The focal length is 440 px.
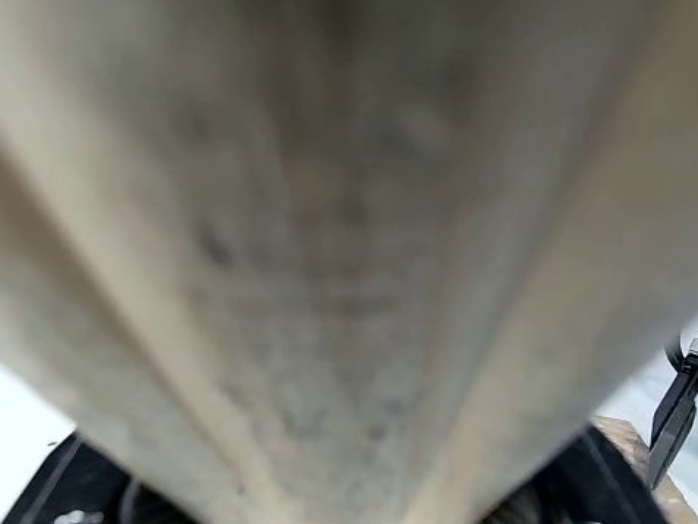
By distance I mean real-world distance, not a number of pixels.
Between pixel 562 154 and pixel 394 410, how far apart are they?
3.2 centimetres

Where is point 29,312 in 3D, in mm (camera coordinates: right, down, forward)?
(-32, 5, 45)

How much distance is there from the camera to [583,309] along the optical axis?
46mm

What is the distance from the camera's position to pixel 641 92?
38 millimetres

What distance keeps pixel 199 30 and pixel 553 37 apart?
2.7 centimetres

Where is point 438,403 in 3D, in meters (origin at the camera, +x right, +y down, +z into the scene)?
(0.011, 0.017, 0.051)

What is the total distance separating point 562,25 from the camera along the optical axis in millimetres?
36

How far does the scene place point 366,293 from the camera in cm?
4.3

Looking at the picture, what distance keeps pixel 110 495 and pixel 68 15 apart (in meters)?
0.052

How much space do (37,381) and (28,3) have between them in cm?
3.8

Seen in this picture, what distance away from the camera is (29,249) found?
0.042 m

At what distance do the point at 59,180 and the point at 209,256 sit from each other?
0.047 feet

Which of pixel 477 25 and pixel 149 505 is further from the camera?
pixel 149 505

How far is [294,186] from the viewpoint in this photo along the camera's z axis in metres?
0.039

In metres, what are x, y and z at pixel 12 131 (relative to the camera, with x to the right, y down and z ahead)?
(-0.029, -0.011, 0.039)

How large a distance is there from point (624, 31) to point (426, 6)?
0.053 feet

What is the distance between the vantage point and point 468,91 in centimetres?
3.7

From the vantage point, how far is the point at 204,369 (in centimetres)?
4.9

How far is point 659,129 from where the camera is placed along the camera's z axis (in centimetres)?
3.9
